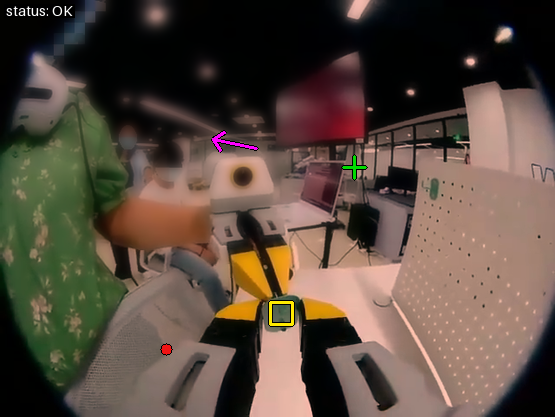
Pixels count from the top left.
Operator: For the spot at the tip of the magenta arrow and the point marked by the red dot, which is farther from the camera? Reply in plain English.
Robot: Between the spot at the tip of the magenta arrow and the point marked by the red dot, the more distant from the lens is the spot at the tip of the magenta arrow.
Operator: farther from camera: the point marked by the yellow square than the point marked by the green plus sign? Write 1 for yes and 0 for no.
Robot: 0
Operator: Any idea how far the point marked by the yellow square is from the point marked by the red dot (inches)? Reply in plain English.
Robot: A string stretched from the point marked by the yellow square to the point marked by the red dot would measure 10.1 in.
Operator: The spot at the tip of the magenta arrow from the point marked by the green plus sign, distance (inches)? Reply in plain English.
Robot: The estimated distance from the point marked by the green plus sign to the spot at the tip of the magenta arrow is 175.7 in.
